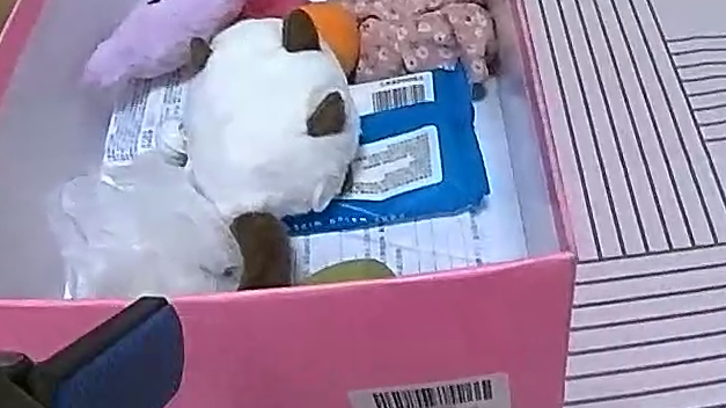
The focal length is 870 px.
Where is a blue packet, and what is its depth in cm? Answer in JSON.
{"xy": [417, 166], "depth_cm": 37.1}
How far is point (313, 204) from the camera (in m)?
0.34
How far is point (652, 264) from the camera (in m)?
0.35
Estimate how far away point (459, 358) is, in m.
0.25
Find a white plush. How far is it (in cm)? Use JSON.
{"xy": [250, 103], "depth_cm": 32.7}
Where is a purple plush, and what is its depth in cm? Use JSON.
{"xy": [198, 4], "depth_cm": 39.2}
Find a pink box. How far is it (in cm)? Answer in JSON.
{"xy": [276, 364], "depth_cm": 24.1}
